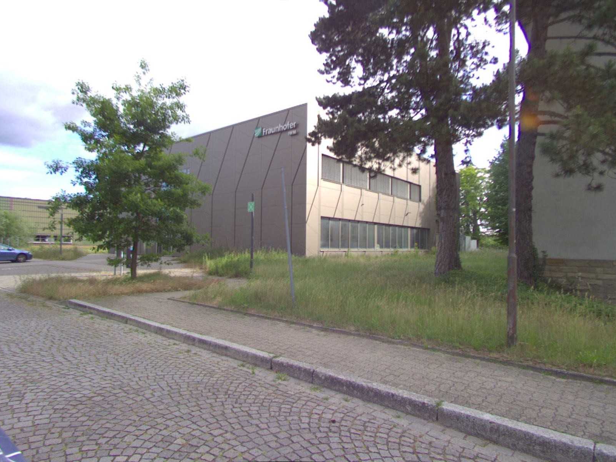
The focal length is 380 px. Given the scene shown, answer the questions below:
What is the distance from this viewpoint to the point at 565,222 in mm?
15739

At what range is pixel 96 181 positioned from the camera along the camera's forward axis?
1182 cm

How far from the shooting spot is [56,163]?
1103 cm

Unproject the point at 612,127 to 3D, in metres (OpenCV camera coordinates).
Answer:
(5.24, -1.74, 6.92)

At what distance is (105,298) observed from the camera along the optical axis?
9.55 m

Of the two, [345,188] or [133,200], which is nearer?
[133,200]

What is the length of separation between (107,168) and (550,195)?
16.9 m

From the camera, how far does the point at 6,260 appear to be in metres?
26.2

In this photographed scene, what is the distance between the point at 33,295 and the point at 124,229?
3.50 meters

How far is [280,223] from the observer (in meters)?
25.0

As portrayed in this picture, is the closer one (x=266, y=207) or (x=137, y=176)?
(x=137, y=176)

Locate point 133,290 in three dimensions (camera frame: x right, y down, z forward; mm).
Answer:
(-4892, 1631, 10497)

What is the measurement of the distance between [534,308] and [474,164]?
11.0ft

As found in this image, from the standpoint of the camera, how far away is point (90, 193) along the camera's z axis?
11533 mm

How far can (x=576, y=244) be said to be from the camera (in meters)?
15.5

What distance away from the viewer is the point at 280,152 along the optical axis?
2530cm

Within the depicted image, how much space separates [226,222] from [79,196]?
16.9 metres

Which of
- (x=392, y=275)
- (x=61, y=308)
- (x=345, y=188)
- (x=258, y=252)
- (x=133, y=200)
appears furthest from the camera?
(x=345, y=188)

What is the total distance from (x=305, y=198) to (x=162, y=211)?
13.3 m

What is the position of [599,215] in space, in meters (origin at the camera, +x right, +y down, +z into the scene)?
(10.92, -0.57, 15.08)

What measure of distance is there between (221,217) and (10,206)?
73113mm

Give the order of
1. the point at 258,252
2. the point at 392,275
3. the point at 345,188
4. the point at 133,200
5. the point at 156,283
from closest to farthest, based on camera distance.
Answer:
the point at 133,200 < the point at 156,283 < the point at 392,275 < the point at 258,252 < the point at 345,188

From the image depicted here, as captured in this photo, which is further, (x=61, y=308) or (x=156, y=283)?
(x=156, y=283)
